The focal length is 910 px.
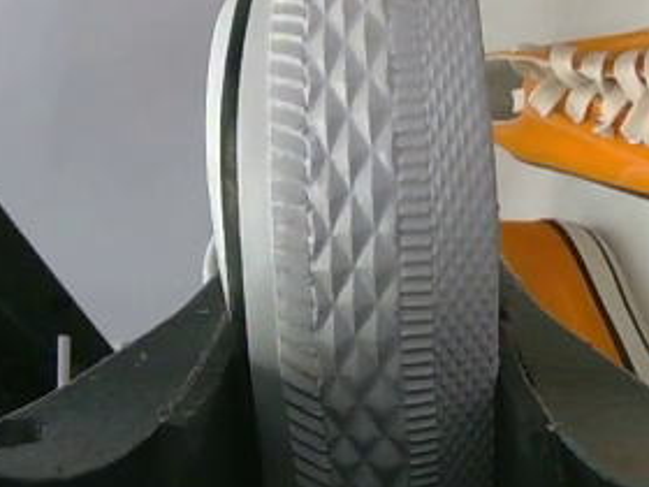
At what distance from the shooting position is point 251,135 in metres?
0.088

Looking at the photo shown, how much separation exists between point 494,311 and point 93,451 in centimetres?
4.1

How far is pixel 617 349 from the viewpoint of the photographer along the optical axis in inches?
16.18

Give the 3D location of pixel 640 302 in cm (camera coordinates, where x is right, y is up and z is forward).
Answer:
(15.3, -2.8, 43.6)

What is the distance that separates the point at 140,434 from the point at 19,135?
0.799 meters

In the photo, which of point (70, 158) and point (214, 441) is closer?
point (214, 441)

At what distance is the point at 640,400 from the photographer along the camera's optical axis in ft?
0.271

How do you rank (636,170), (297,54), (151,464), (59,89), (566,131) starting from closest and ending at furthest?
(151,464) < (297,54) < (636,170) < (566,131) < (59,89)

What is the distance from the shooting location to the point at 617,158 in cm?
39.7

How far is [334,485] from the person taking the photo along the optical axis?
92 millimetres

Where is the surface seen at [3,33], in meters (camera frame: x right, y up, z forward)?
(-0.271, 0.178, 0.770)

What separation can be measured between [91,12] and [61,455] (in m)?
0.764

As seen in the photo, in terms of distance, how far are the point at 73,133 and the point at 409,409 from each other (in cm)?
78.8

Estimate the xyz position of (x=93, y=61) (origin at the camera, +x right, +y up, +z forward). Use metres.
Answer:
(-0.202, 0.161, 0.801)

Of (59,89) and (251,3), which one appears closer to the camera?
(251,3)

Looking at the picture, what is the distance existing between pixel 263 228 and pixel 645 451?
3.9 cm

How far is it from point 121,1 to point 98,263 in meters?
0.265

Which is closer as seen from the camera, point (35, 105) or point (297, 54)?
point (297, 54)

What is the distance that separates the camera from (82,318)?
0.290 metres

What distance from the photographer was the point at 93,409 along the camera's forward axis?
0.083 m

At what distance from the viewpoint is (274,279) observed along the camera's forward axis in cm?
8.8

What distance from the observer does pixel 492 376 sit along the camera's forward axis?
9.3 cm

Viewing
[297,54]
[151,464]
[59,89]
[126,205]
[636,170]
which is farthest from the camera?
[126,205]
